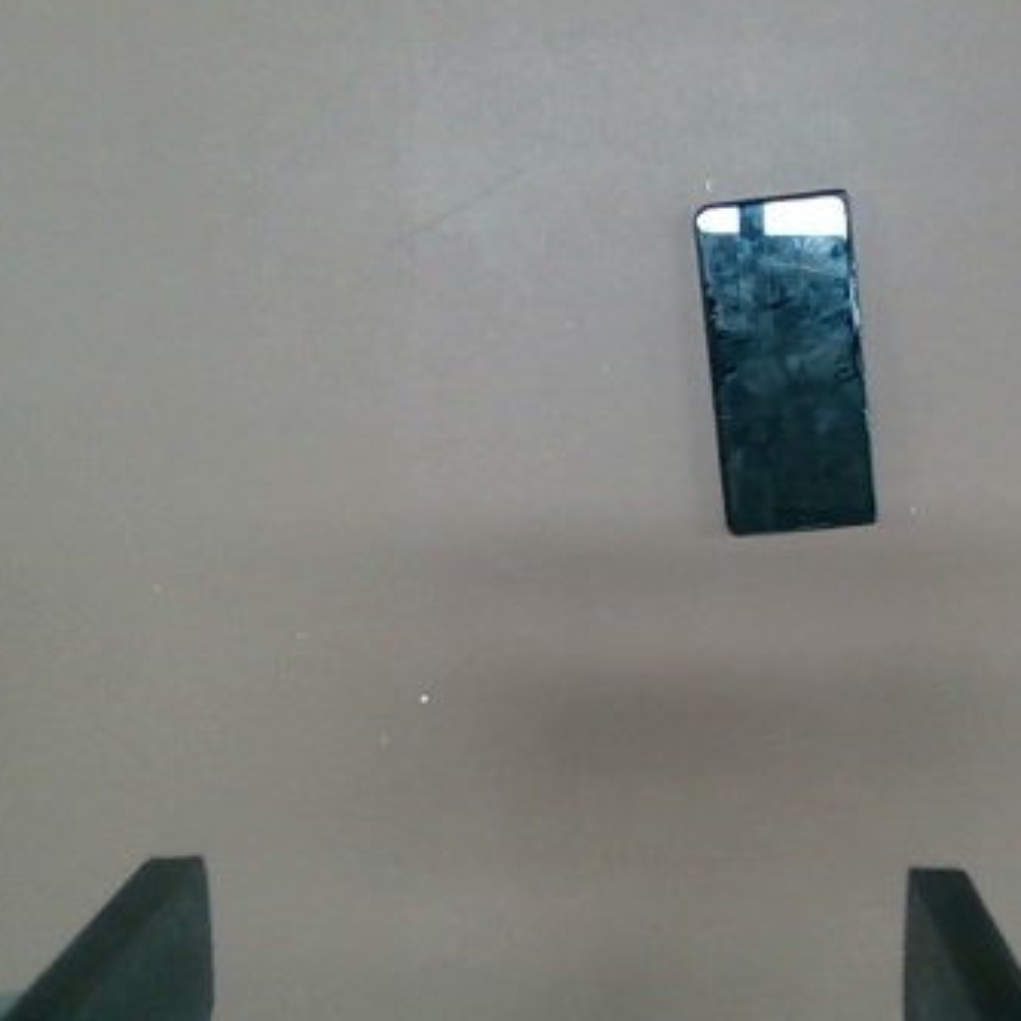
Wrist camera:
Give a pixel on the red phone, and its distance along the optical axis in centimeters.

red phone not visible

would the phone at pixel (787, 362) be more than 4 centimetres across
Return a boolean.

true

